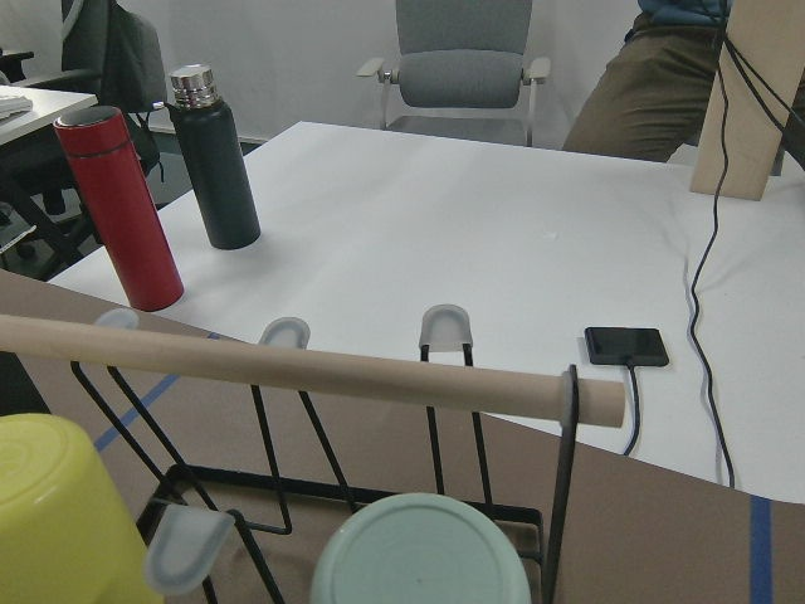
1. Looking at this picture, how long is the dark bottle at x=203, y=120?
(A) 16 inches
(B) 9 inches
(B)
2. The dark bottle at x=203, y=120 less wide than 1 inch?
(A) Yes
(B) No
(B)
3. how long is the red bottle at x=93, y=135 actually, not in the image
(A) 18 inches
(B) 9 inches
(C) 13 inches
(B)
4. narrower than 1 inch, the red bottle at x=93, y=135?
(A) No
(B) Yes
(A)
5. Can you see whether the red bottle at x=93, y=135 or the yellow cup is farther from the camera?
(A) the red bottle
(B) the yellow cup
(A)
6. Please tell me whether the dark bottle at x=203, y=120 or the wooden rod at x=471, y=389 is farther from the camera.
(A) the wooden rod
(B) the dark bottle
(B)
